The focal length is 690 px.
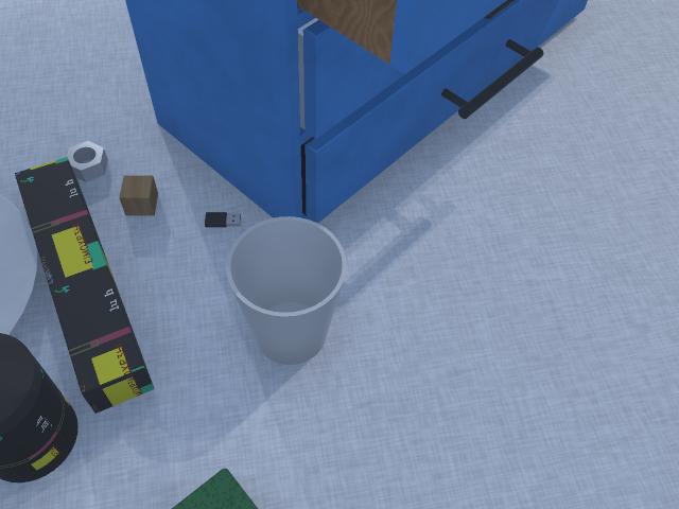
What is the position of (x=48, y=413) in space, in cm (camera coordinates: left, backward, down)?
(19.1, -45.1, 10.4)

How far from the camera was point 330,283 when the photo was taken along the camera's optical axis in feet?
1.700

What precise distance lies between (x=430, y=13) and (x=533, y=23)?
0.368m

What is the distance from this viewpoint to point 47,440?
461mm

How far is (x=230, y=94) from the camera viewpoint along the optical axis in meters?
0.537

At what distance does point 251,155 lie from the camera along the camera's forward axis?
22.66 inches

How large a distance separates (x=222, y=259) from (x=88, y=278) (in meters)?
0.112

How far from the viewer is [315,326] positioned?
0.484 metres

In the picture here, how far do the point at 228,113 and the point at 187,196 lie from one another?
0.108 meters

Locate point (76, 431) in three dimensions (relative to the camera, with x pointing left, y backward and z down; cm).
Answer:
(19.2, -50.4, 12.9)

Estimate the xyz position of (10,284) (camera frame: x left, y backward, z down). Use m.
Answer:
(0.268, -0.560, 0.025)

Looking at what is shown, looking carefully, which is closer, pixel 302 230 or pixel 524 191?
pixel 302 230

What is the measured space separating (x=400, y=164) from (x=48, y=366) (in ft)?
1.175

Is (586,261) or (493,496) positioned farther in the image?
(586,261)

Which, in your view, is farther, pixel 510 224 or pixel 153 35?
pixel 510 224

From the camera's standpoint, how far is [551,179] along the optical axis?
65.9 cm

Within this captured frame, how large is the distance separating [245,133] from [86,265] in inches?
6.47

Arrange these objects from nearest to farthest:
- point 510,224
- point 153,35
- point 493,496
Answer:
point 493,496
point 153,35
point 510,224

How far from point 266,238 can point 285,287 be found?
0.209ft

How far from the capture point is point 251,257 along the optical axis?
508 mm

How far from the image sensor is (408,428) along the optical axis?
515 millimetres

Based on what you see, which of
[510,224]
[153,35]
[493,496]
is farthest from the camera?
[510,224]

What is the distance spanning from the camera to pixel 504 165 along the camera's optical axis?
2.189 ft
